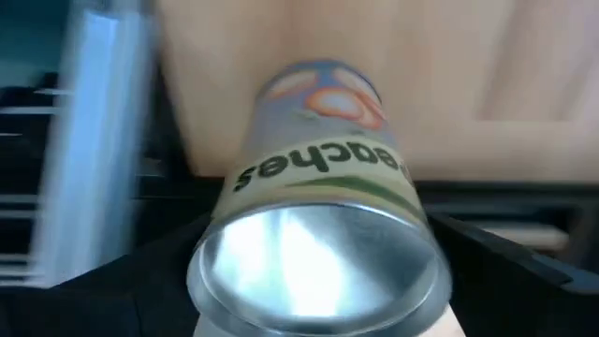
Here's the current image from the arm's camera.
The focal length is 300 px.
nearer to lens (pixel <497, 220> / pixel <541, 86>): Pixel <541, 86>
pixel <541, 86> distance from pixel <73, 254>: 203 millimeters
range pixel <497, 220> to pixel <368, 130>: 125 millimeters
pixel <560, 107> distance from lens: 145 millimeters
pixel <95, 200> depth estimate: 104 millimeters
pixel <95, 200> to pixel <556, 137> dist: 211 millimeters
